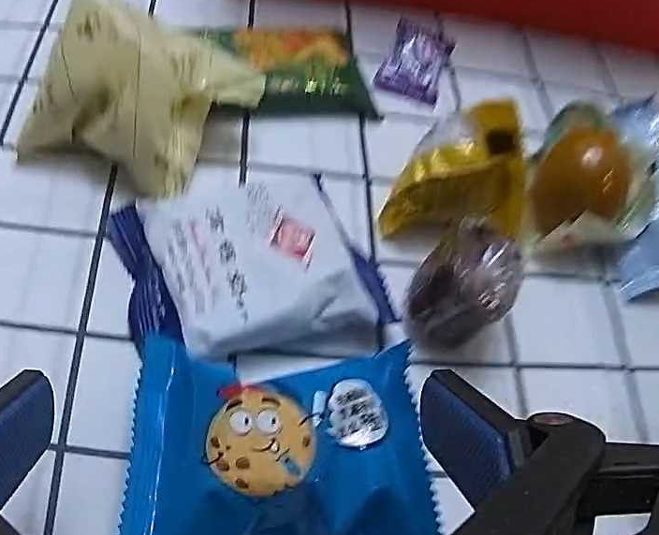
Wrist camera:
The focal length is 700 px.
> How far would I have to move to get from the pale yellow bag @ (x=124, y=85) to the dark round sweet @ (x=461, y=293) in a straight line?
The distance is about 12.8 centimetres.
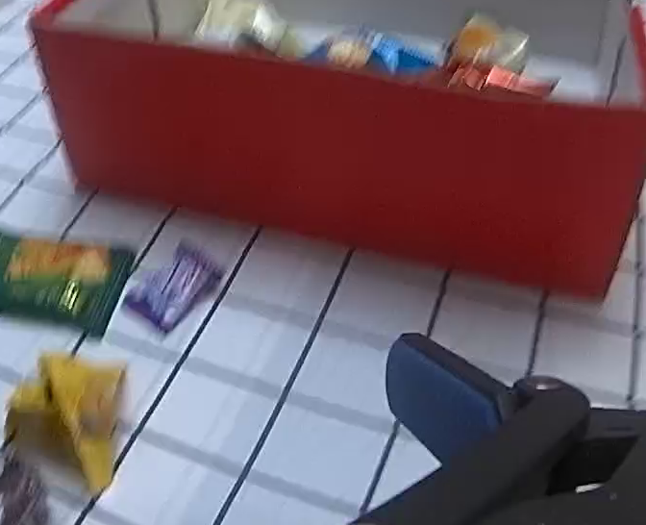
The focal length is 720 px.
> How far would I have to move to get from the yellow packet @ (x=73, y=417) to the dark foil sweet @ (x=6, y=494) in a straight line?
The distance is about 3.7 centimetres.
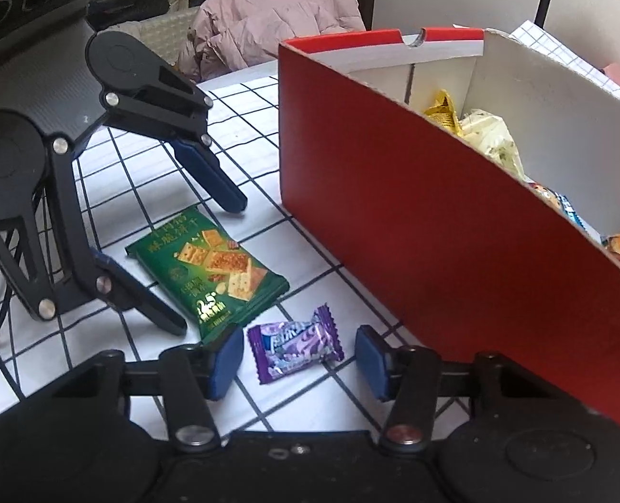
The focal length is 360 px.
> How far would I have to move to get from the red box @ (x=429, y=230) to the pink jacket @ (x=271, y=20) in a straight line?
The distance is about 96.2 centimetres.
